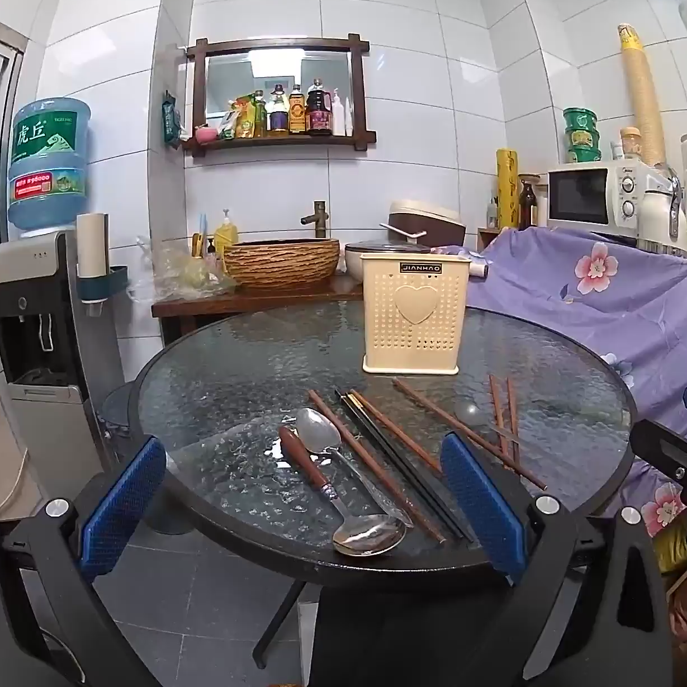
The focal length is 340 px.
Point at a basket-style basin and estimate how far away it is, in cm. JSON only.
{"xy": [259, 264], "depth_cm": 98.5}
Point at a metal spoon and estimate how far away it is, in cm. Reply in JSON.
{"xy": [318, 433], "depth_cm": 30.7}
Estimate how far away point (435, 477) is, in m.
0.256
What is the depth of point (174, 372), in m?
0.491
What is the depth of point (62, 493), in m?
0.880
